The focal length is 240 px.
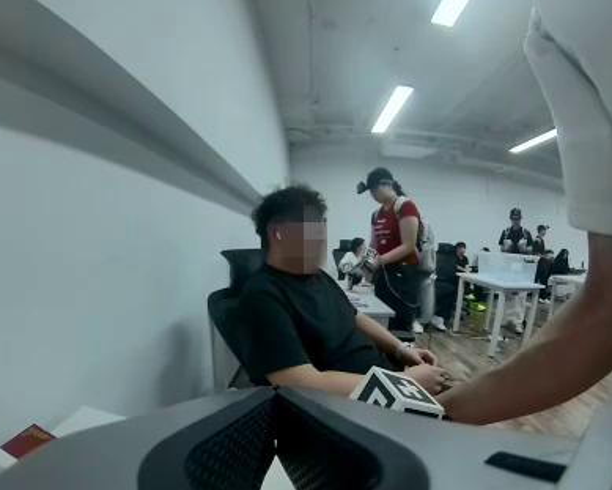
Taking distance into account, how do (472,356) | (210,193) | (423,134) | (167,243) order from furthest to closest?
(423,134) > (472,356) > (210,193) > (167,243)

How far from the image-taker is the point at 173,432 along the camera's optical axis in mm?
53

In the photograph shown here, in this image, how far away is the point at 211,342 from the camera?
1130 millimetres

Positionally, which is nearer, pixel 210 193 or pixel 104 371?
pixel 104 371

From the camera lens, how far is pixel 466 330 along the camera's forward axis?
285.9 centimetres

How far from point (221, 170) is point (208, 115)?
360mm

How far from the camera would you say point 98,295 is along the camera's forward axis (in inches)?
18.98

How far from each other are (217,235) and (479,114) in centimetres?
454.8

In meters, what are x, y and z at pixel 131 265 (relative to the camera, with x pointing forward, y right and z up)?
(0.633, -0.551, -0.059)

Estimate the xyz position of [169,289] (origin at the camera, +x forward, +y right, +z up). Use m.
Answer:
(0.830, -0.536, -0.170)

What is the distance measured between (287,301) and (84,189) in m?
0.620

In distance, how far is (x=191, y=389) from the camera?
2.959 ft

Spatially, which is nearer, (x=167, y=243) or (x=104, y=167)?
(x=104, y=167)

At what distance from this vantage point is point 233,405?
7.7 centimetres

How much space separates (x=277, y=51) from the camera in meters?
2.181

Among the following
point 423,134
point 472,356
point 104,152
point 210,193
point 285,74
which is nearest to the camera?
point 104,152

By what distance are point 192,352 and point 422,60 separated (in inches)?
142.04

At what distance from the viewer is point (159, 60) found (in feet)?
1.832

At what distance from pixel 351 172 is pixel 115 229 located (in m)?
4.136

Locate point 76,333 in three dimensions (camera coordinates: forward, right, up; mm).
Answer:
(389, -540, -204)

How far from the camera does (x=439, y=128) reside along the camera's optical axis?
12.746 feet

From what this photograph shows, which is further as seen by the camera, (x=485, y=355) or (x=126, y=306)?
(x=485, y=355)

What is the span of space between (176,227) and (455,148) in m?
4.919
